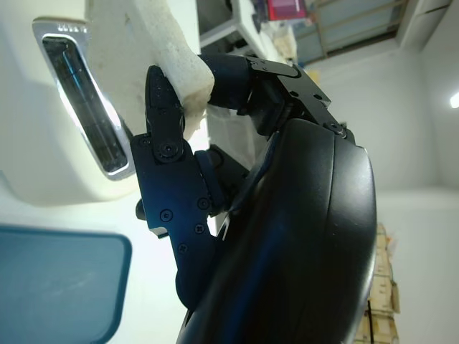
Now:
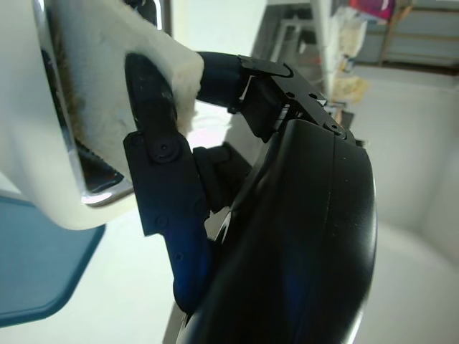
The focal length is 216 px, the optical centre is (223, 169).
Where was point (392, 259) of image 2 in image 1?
[428, 218]
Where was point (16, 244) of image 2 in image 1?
[61, 274]
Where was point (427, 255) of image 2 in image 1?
[457, 200]
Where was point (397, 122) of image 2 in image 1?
[365, 95]
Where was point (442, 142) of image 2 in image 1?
[413, 94]
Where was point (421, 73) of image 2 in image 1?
[364, 47]
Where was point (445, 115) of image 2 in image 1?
[404, 71]
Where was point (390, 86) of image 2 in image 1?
[343, 69]
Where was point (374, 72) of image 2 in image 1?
[323, 64]
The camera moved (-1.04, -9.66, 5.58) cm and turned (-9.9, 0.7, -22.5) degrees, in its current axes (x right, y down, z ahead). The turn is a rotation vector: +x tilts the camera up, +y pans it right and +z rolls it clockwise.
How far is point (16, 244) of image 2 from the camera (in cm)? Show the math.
In image 1: (61, 274)
Lens distortion: too large to triangulate
Depth by eye ≈ 26.0 cm
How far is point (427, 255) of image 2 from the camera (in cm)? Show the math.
In image 1: (457, 200)
Lens distortion: too large to triangulate
Depth by eye ≈ 286.2 cm
